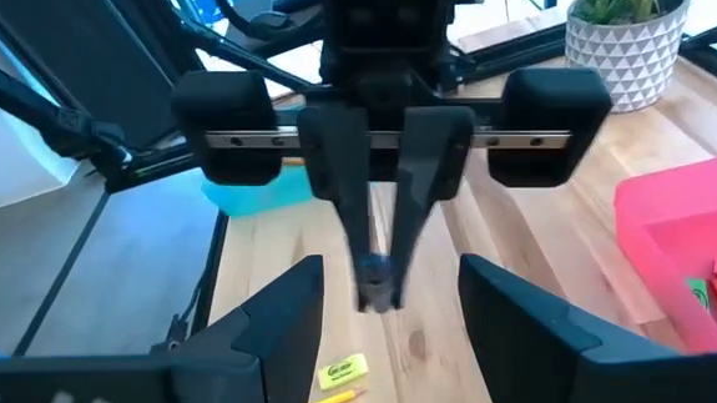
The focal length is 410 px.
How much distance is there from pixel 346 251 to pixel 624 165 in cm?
35.8

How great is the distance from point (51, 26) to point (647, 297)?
307.6 centimetres

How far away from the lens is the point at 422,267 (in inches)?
18.48

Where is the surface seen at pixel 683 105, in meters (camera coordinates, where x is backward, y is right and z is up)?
(-0.532, 0.432, 0.128)

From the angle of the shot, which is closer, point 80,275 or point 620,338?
point 620,338

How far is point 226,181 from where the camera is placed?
0.212 metres

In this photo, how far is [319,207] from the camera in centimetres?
59.3

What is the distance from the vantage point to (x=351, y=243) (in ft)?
0.510

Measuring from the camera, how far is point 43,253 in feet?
7.387

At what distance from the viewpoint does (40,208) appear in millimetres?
2651

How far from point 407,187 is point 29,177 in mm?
3434

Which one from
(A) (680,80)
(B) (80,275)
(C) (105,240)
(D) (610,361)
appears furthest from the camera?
(C) (105,240)

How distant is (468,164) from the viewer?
571 mm

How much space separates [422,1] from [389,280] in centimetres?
11.1

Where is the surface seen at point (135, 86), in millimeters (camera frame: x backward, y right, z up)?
(-2643, -1467, 754)

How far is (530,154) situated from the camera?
0.207m

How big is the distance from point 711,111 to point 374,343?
515mm

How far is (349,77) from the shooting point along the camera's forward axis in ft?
0.603

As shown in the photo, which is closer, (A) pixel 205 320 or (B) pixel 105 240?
(A) pixel 205 320

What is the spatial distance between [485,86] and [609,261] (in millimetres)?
383

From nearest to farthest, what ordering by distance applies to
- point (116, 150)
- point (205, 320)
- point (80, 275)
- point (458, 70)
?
point (205, 320)
point (458, 70)
point (116, 150)
point (80, 275)

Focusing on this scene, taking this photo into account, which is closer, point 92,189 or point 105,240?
point 105,240

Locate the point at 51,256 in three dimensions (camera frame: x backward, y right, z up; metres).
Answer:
(-2.208, -1.690, -0.302)
